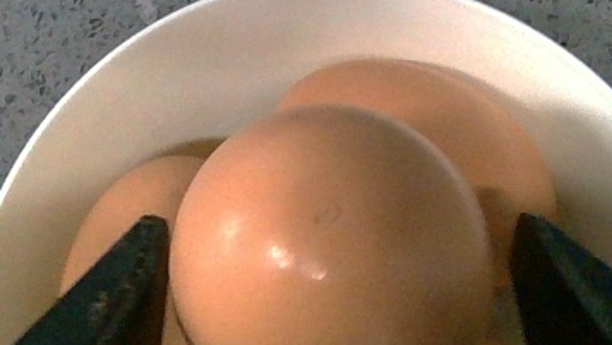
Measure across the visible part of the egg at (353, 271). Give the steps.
Physical span ≈ 3.8 cm
Endpoints: (170, 271), (489, 271)
Apparent span = 489 − 170 = 319 px
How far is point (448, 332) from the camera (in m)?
0.073
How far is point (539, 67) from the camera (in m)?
0.118
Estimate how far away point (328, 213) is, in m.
0.072
